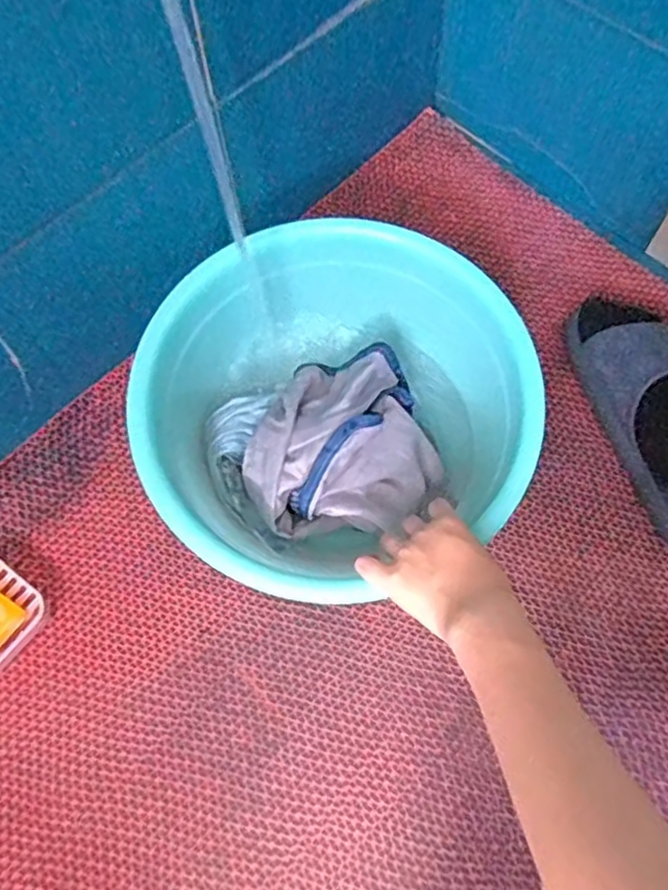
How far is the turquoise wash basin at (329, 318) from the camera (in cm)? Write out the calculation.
Edges: (125, 409), (547, 409)
Physical size: about 37.1 cm
Apparent size = 547 - 125 = 422 px
Focal length: about 670 px
Depth = focal length * physical size / apparent size = 670 * 37.1 / 422 = 58.9 cm
